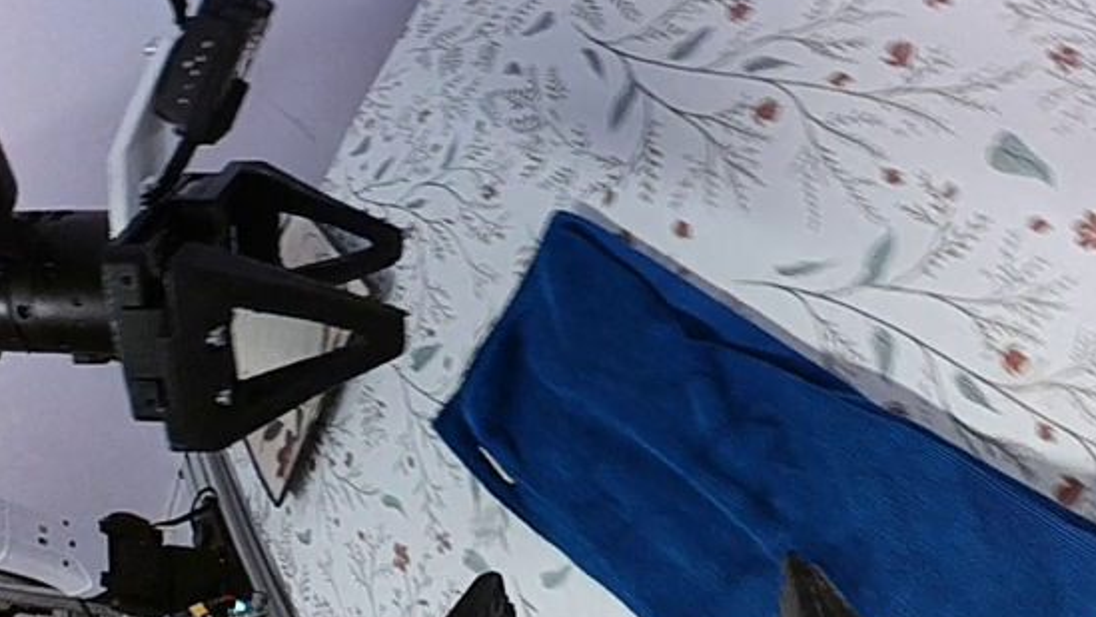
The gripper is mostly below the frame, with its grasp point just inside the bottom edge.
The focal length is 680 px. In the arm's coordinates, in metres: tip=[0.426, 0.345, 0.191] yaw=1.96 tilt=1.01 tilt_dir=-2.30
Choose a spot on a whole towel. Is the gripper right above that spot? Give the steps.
Whole towel: at (685, 454)
Going straight down, the gripper lands at: (912, 546)
Gap right in the picture ≈ -0.094 m
Gap up in the picture ≈ 0.046 m
Picture right, in the arm's axes = (cos(yaw), sin(yaw)) = (cos(1.96), sin(1.96)) = (-0.379, 0.925)
Picture up, in the arm's axes = (-sin(yaw), cos(yaw)) = (-0.925, -0.379)
Move = gap right × picture right + gap up × picture up = -0.094 × (-0.379, 0.925) + 0.046 × (-0.925, -0.379) = (-0.007, -0.104) m
Target = tip + move = (0.426, 0.345) + (-0.007, -0.104) = (0.419, 0.241) m
Length of the move = √((-0.007)² + (-0.104)²) = 0.104 m
Lined up (within 0.02 m)? 0.104 ≥ 0.02, so no
